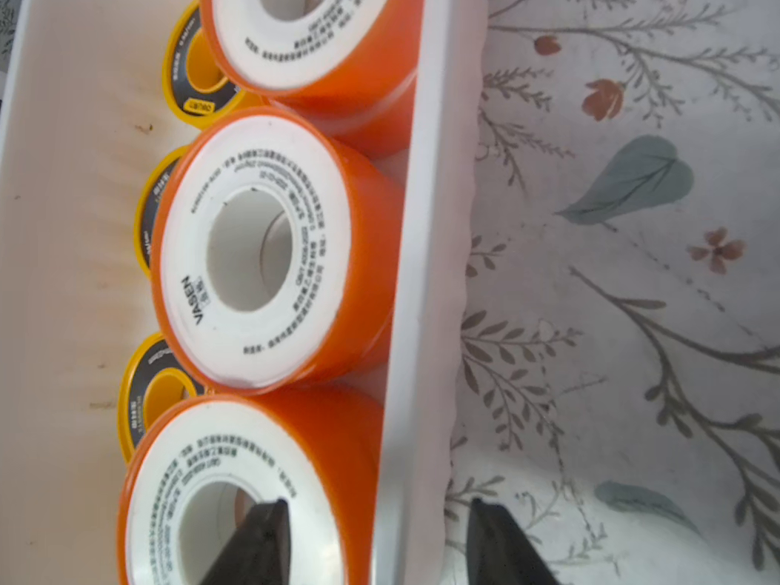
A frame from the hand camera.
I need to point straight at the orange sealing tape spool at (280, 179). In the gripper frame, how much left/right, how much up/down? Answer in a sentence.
It's 26 mm left and 45 mm up in the gripper's frame.
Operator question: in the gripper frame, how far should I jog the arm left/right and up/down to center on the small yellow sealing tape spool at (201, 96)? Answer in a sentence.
It's 71 mm left and 51 mm up in the gripper's frame.
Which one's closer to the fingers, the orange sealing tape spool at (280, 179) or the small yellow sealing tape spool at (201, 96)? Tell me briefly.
It would be the orange sealing tape spool.
